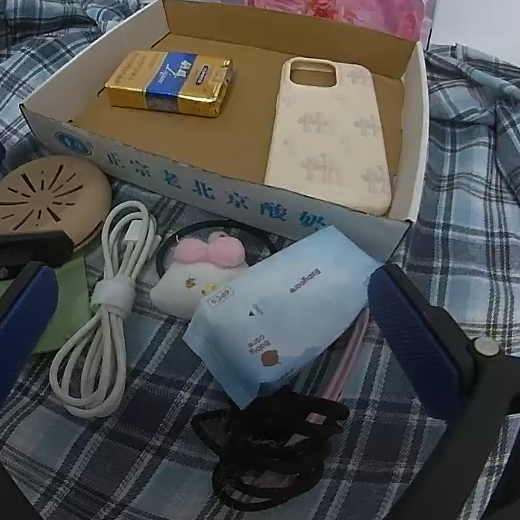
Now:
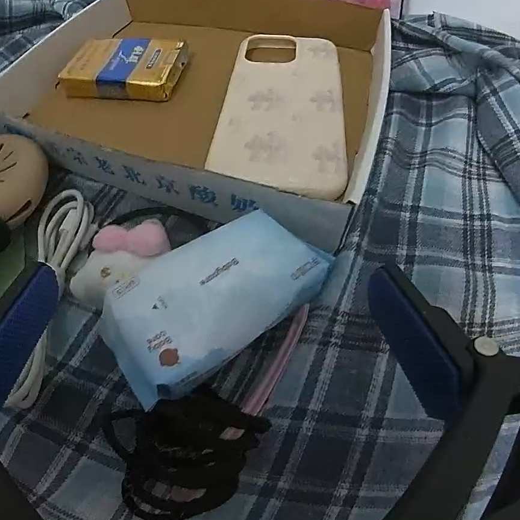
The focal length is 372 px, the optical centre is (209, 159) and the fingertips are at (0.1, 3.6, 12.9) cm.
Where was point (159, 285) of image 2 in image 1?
[252, 294]
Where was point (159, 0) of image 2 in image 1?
[199, 16]
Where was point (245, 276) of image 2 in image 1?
[327, 284]
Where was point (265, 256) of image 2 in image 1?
[341, 267]
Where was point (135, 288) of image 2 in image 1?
[230, 298]
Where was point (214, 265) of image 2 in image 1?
[300, 275]
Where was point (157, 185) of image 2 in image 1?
[227, 200]
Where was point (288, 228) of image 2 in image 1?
[355, 242]
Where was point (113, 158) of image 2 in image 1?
[177, 171]
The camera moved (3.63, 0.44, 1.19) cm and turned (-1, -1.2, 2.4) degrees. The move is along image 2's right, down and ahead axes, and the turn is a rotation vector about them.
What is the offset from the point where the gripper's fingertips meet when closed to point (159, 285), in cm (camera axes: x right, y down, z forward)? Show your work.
Match in image 1: (252, 294)
Lens distortion: small
Corrected for the turn = (252, 294) rotated by (1, 1.2, -2.4) degrees = (265, 285)
Parallax in x = 265 - 159 = 106 px
Pixels from centre = 265 - 209 = 56 px
Depth = (focal length * move right - pixels from centre * move ahead) / parallax = (372 * 3.63 - 56 * 1.19) / 106 = (1350.36 - 66.64) / 106 = 1283.72 / 106 = 12.1 cm
Right of the camera: about -1.7 cm
Down from the camera: about 4.3 cm
Offset = (right, down, depth) - fingertips = (-1.7, 4.3, 12.1) - (0.1, 3.6, 12.9) = (-1.8, 0.7, -0.8) cm
Between the fingers? yes
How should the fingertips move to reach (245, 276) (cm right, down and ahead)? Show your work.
Match in image 1: (327, 284)
Lens distortion: too large to triangulate
Depth: about 11.6 cm
Right of the camera: about 1.2 cm
Down from the camera: about 3.8 cm
Offset = (right, down, depth) - fingertips = (1.2, 3.8, 11.6) - (0.1, 3.6, 12.9) = (1.1, 0.2, -1.3) cm
Between the fingers? yes
